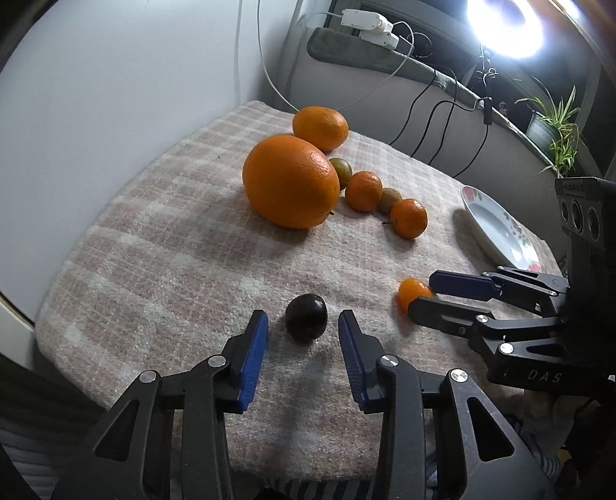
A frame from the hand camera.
- width of the dark fruit at pixel (307, 311) in scene: 23 mm
- depth to the round orange at pixel (292, 186): 147 mm
- the plate camera distance: 278 mm
